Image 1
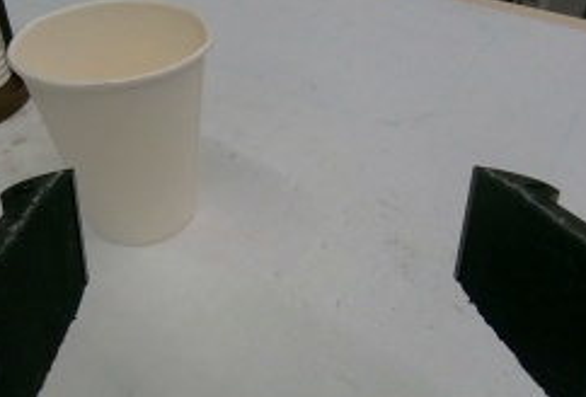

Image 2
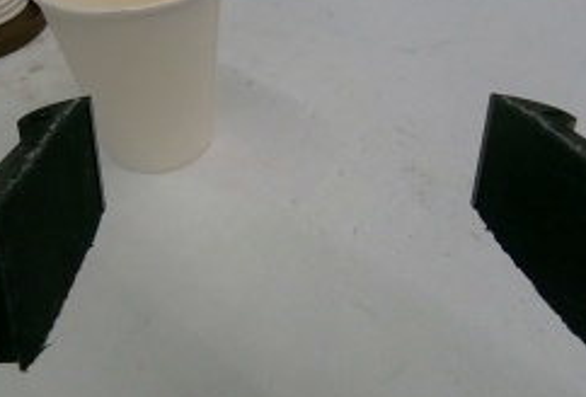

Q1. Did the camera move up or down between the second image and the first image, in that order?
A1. up

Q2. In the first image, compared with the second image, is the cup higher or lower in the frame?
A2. lower

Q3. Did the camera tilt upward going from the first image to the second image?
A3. no

